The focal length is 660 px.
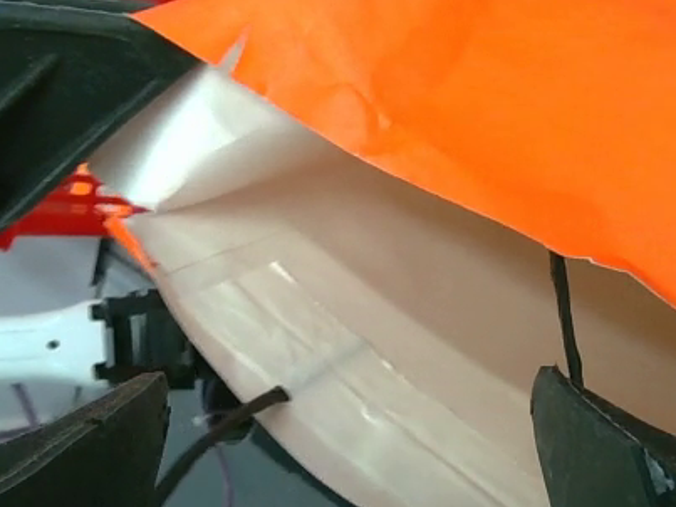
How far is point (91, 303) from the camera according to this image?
20.33 inches

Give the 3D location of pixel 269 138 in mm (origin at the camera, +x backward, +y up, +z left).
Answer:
(-191, 32, 19)

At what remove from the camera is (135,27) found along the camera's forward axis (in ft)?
0.590

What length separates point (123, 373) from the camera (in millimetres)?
505

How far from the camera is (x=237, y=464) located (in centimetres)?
61.9

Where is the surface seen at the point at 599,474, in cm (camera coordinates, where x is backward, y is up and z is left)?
(-10.6, -3.7, -4.4)

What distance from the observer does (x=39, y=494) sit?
0.289 ft

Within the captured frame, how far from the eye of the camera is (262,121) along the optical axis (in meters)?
0.188

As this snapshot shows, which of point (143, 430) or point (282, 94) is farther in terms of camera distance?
point (282, 94)

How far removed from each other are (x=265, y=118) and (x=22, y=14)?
6.6 centimetres

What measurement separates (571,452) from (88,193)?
1.505 ft

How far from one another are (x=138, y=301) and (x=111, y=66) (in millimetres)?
362

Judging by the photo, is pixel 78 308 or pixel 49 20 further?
pixel 78 308

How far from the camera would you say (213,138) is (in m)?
0.192

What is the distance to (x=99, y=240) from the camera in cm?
83.7

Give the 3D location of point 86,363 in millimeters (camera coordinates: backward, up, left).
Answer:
(-499, -84, 191)

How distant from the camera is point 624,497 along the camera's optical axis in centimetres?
9.6

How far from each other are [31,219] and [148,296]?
0.336 feet

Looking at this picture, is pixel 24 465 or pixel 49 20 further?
pixel 49 20

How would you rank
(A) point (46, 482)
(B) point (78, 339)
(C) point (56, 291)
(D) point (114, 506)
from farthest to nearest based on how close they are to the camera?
(C) point (56, 291) → (B) point (78, 339) → (D) point (114, 506) → (A) point (46, 482)

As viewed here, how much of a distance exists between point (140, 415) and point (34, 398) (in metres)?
0.789

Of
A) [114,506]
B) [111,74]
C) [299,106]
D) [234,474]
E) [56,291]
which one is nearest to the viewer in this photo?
[114,506]

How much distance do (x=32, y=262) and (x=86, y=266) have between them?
0.066m
